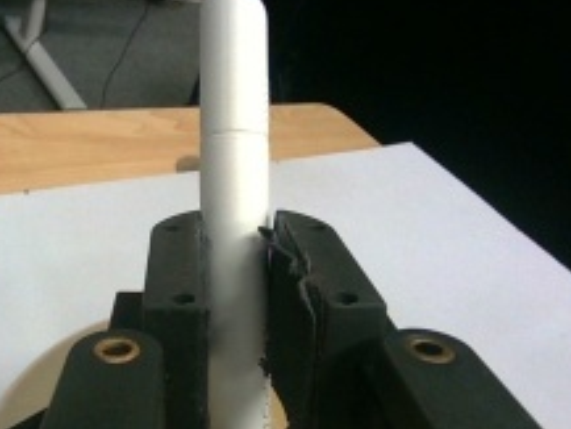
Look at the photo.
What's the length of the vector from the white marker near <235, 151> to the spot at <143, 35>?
Around 2.141 metres
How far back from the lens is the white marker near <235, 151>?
Around 0.115 metres
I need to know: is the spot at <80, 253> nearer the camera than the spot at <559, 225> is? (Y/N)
Y
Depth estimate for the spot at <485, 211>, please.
Around 0.533 metres
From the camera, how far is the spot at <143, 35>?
Around 2.088 metres
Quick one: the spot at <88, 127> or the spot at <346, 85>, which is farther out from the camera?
The spot at <346, 85>
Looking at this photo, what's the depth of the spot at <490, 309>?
Around 0.407 metres
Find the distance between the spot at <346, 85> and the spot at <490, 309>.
Around 0.909 metres
